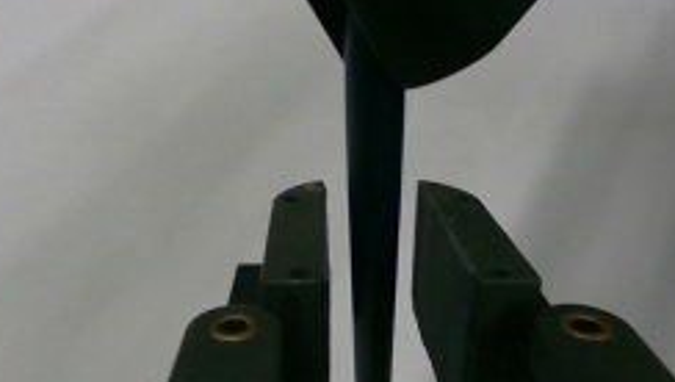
Comparing pixel (156, 222) with pixel (363, 305), the nearer to the camera is pixel (363, 305).
Comparing pixel (100, 197) with pixel (70, 20), the nearer to the camera is pixel (100, 197).
Comparing pixel (48, 333) with pixel (123, 214), the nearer to the camera is pixel (48, 333).
The range from the camera to pixel (186, 56) is 293 mm.
As the crow flies, pixel (70, 20) to pixel (156, 222) is 136 mm.
